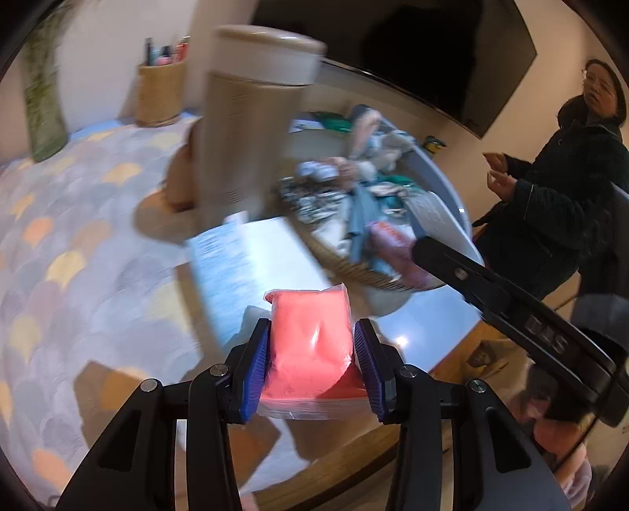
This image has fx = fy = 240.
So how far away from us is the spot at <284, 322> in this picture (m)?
about 0.104 m
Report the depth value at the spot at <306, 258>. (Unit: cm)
about 19.3 cm
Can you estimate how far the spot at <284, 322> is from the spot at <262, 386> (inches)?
about 1.2 in
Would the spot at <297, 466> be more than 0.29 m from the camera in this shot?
nope
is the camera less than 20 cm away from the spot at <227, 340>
yep
